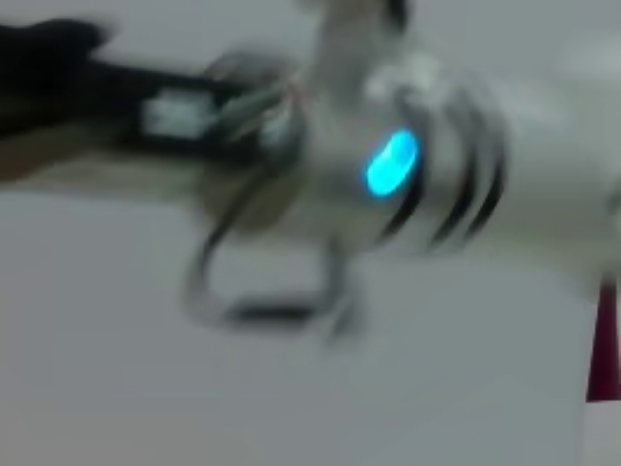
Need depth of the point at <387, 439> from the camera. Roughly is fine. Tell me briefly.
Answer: The estimated depth of the point at <387, 439> from the camera is 0.84 metres.
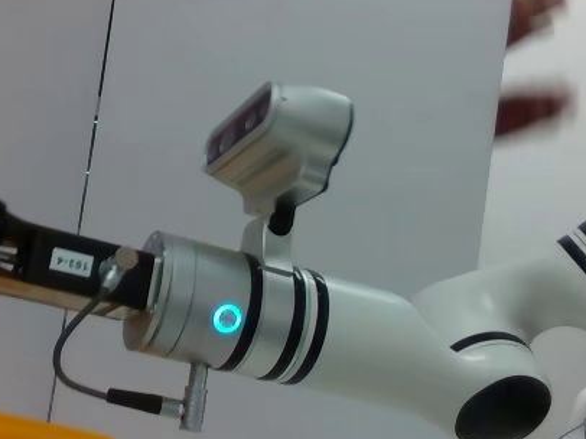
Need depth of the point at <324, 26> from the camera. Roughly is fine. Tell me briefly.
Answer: The estimated depth of the point at <324, 26> from the camera is 0.87 metres.
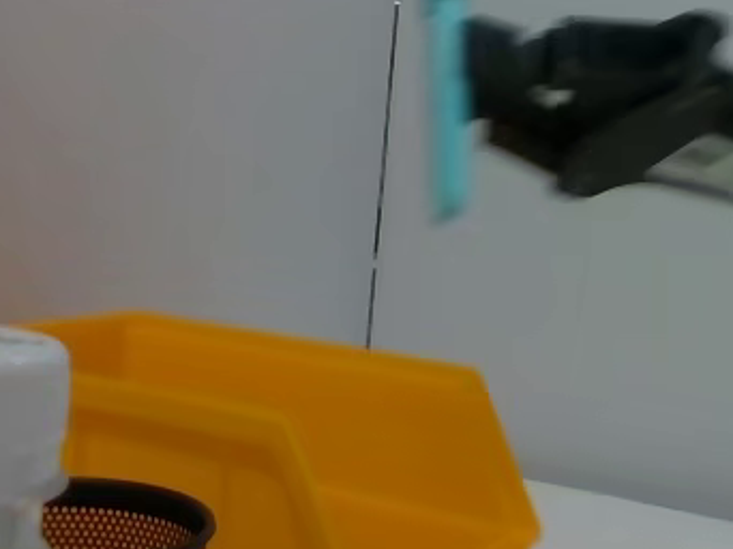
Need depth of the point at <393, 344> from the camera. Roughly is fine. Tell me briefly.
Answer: The estimated depth of the point at <393, 344> from the camera is 0.89 metres.
